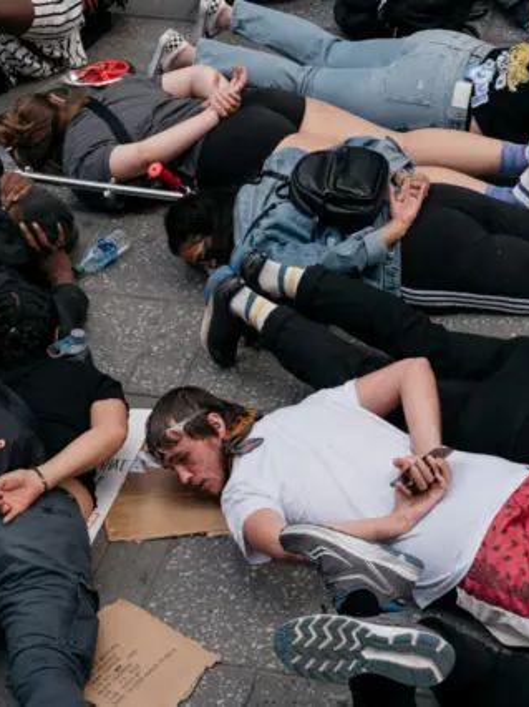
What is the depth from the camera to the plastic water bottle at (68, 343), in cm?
427.7
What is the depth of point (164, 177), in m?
4.906
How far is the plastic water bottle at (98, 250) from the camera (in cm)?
484.8
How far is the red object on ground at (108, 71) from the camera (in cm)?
547.3
